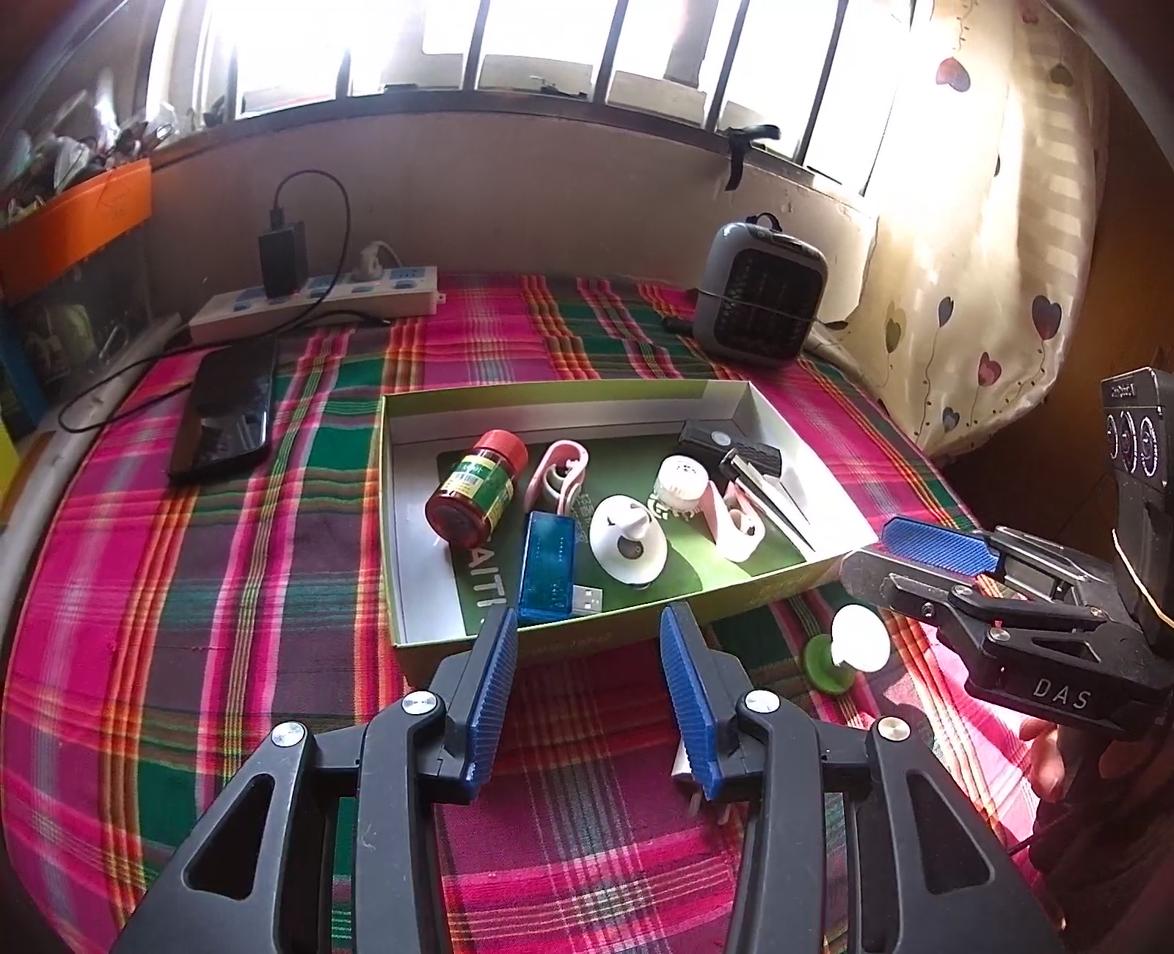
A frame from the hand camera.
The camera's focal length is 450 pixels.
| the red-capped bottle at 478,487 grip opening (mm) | 29 |
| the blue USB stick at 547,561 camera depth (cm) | 18.8 |
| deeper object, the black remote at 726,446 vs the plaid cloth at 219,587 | black remote |
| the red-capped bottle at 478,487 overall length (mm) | 61 |
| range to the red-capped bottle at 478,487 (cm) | 18.8 |
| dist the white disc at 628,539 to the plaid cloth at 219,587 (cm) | 19.7 |
